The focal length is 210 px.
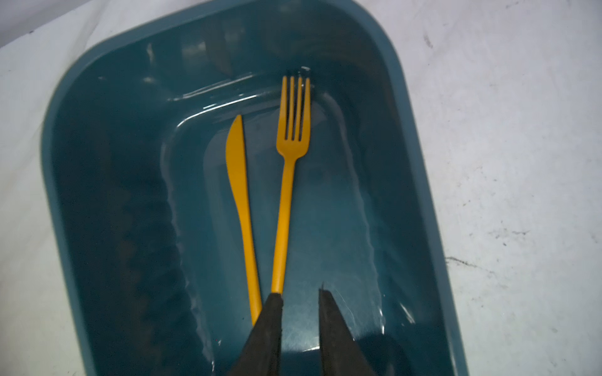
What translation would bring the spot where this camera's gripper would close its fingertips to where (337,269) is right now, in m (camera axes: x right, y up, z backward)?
(0.029, -0.007, -0.054)

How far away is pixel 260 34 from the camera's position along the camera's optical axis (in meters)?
0.107

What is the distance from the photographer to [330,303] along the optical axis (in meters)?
0.082

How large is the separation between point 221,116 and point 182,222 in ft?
0.255

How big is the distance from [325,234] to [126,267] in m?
0.121

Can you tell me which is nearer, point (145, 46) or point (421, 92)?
point (145, 46)

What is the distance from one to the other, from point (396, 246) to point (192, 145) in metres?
0.147

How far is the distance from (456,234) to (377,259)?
56 mm

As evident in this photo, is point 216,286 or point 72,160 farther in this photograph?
point 216,286

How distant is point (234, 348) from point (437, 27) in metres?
0.252

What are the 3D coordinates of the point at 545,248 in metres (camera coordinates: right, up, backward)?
(0.161, -0.040, -0.137)

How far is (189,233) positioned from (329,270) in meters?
0.104

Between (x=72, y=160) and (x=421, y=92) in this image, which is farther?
(x=421, y=92)

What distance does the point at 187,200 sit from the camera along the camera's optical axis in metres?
0.155

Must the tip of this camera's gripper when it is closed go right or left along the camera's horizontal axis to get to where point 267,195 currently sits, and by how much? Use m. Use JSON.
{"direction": "left", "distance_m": 0.020}

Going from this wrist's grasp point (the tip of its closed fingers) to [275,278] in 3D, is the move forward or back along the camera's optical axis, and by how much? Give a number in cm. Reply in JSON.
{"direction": "forward", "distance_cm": 5.4}

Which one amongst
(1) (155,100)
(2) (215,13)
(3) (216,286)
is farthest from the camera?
(3) (216,286)

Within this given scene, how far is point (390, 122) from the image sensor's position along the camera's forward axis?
0.091 m

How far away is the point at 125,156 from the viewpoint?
128 millimetres

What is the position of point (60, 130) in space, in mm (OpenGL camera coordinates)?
(-110, 23, -99)

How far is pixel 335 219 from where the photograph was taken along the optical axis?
5.81 inches

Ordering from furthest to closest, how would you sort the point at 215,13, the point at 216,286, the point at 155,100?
the point at 216,286 → the point at 155,100 → the point at 215,13

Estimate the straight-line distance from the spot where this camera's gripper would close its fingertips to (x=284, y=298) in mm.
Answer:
64

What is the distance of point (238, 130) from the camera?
15.0cm

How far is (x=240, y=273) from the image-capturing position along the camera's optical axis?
0.505 ft

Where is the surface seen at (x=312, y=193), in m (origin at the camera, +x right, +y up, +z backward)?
(0.011, -0.007, -0.149)

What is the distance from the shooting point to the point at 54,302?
176mm
